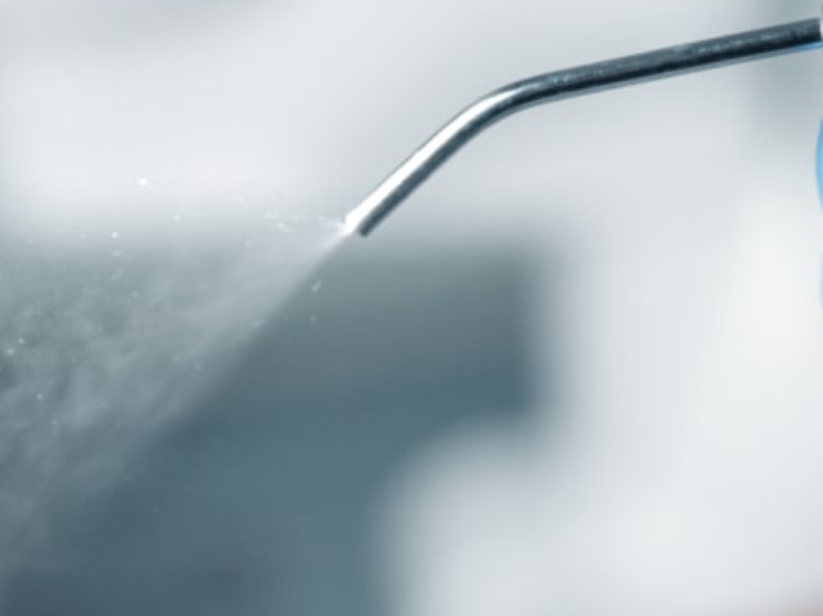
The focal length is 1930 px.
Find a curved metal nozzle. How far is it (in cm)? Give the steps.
Location: (567, 89)
Edges: (349, 211), (818, 19)
Span in the image = sqrt((818 - 349)^2 + (211 - 19)^2) = 507 px
Real span: about 8.0 cm
Distance = focal length * real span / span in the image = 1930 * 8.0 / 507 = 30.5 cm
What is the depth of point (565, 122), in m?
0.422
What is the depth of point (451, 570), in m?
0.423
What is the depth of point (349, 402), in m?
0.409
